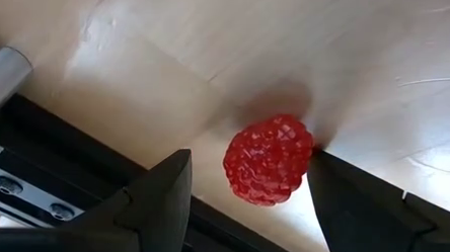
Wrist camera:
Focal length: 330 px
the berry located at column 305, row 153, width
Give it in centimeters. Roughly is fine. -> Looks like 2 centimeters.
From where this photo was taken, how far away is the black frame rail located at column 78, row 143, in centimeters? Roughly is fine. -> Looks like 12 centimeters.
